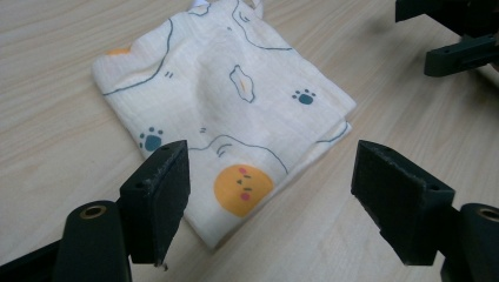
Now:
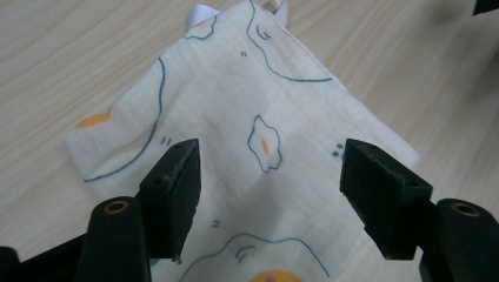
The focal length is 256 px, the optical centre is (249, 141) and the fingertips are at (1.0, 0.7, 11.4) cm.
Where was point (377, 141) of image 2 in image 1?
[325, 91]
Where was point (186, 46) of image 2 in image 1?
[188, 17]
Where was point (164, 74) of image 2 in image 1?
[172, 28]
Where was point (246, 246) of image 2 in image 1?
[225, 144]
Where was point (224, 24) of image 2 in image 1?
[216, 8]
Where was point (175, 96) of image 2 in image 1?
[179, 45]
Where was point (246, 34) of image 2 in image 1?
[232, 16]
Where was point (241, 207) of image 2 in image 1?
[223, 116]
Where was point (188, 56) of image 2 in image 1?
[189, 23]
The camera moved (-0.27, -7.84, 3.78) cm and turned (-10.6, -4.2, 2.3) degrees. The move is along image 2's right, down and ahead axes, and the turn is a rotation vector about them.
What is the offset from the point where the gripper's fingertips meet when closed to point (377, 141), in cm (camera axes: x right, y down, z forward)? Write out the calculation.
Same point in image 1: (325, 91)
Lens distortion: small
Corrected for the turn = (325, 91) rotated by (10.6, 4.2, -2.3) degrees = (348, 34)
Parallax in y = 34 - 141 = -107 px
Pixels from centre = 34 - 141 = -107 px
Depth = (focal length · move down - pixels from centre · move ahead) / parallax = (256 · (-7.84) - (-107) · 3.78) / (-107) = (-2007.04 - (-404.46)) / (-107) = -1602.58 / (-107) = 15.0 cm
Right of the camera = (x - centre x) · depth / focal length = (377 - 249) · 15.0 / 256 = 7.5 cm
Down from the camera = (y - centre y) · depth / focal length = (141 - 141) · 15.0 / 256 = 0.0 cm
From the fingertips = (right, down, depth) - fingertips = (7.5, 0.0, 15.0) - (1.0, 0.7, 11.4) = (6.5, -0.7, 3.6) cm
Would closing now pinch that exact spot? no
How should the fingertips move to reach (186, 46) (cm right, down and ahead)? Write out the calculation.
Same point in image 1: (188, 17)
Lens distortion: small
Corrected for the turn = (188, 17) rotated by (10.6, 4.2, -2.3) degrees = (195, -43)
Parallax in y = -43 - 46 = -89 px
Pixels from centre = -43 - 141 = -184 px
Depth = (focal length · move down - pixels from centre · move ahead) / parallax = (256 · (-7.84) - (-184) · 3.78) / (-89) = (-2007.04 - (-695.52)) / (-89) = -1311.52 / (-89) = 14.7 cm
Right of the camera = (x - centre x) · depth / focal length = (186 - 249) · 14.7 / 256 = -3.6 cm
Down from the camera = (y - centre y) · depth / focal length = (46 - 141) · 14.7 / 256 = -5.5 cm
From the fingertips = (right, down, depth) - fingertips = (-3.6, -5.5, 14.7) - (1.0, 0.7, 11.4) = (-4.6, -6.2, 3.3) cm
Would closing now pinch that exact spot? no
